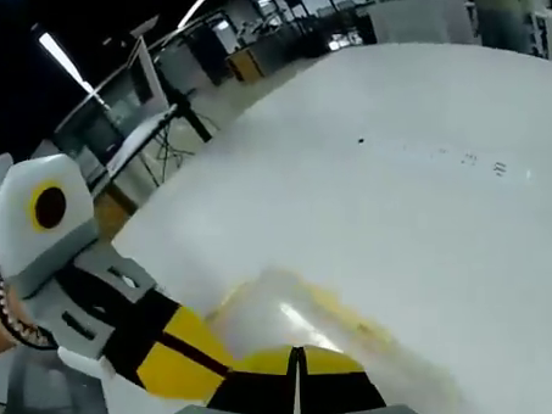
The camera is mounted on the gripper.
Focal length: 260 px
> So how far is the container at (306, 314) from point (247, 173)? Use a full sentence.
The Euclidean distance from the container at (306, 314) to point (247, 173) measures 12.0 inches.
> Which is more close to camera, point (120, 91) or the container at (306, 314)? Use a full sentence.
Of point (120, 91) and the container at (306, 314), the camera is closer to the container at (306, 314).
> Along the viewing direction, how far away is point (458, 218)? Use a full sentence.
In camera coordinates, point (458, 218) has a depth of 8.4 inches.
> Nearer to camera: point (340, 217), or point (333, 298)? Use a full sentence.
Checking point (340, 217) against point (333, 298), the one with less depth is point (333, 298).
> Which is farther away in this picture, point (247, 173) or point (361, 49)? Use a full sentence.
As for point (247, 173) and point (361, 49), the farther away is point (361, 49).
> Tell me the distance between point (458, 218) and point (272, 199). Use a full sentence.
The estimated distance from point (272, 199) to point (458, 218) is 10.0 inches.
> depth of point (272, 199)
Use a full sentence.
The distance between the camera and point (272, 199) comes out to 15.0 inches.
